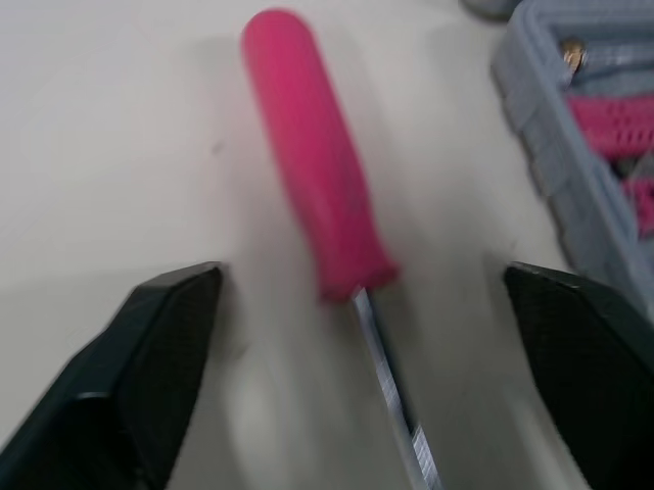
Taking depth into account, the spot at (467, 178) and the pink screwdriver @ (317, 184) are 4.9 cm apart.
Going straight from the spot at (423, 377) to the spot at (271, 117) covers 7.8 cm.
The camera is separated from the spot at (357, 210) by 10.1 cm.
The picture puts the spot at (153, 240) at a depth of 10.2 cm.
A string stretched from the spot at (381, 313) to the spot at (217, 396) would measure 4.4 cm.
For the spot at (423, 377) versus the spot at (467, 178), closer to the camera is the spot at (423, 377).
